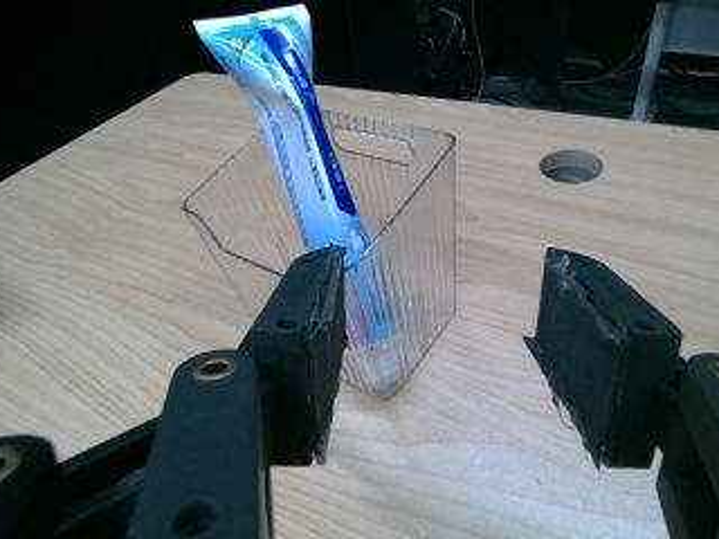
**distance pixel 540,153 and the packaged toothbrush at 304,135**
244 millimetres.

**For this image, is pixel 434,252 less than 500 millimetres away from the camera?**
Yes.

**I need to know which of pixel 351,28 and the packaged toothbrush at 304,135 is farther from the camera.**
Pixel 351,28.

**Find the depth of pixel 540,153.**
400 millimetres.

